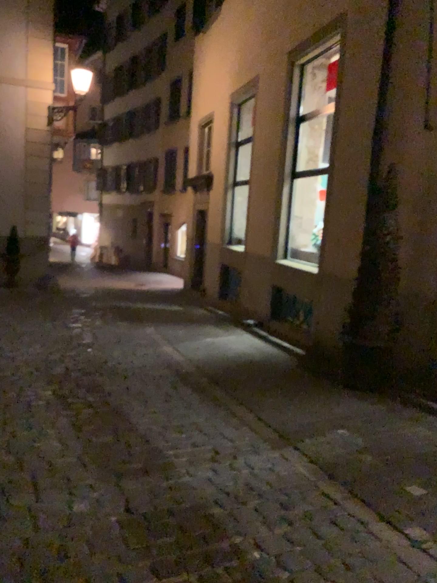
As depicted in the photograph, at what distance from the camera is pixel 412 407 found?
13.9 feet

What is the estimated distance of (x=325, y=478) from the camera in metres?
2.99

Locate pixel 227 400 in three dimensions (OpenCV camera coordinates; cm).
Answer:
(9, 103, 436)

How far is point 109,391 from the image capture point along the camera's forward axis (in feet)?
14.1

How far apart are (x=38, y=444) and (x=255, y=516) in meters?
1.46

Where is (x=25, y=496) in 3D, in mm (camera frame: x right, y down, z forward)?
(-982, 1077, 2486)

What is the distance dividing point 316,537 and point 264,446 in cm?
106

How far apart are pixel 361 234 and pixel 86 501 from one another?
11.4 ft

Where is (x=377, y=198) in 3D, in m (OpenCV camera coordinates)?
(1.54, -0.83, 4.68)

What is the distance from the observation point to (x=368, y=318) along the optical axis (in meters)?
4.75

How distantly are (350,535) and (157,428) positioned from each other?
1.61 meters

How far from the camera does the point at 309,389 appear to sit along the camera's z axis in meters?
4.73

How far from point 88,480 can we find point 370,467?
177 cm

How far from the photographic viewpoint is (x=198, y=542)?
2248 mm

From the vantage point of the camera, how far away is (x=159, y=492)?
267cm

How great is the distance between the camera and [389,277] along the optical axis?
15.5 ft

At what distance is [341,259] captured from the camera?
4992 millimetres
